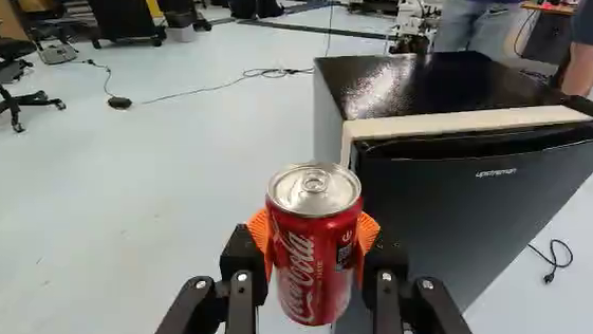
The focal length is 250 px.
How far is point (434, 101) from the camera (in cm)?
46.8
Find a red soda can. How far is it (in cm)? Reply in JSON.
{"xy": [304, 262], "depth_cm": 14.5}
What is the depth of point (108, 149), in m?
1.69
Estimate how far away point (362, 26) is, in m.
4.49
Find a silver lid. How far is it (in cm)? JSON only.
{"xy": [310, 189], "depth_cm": 14.4}
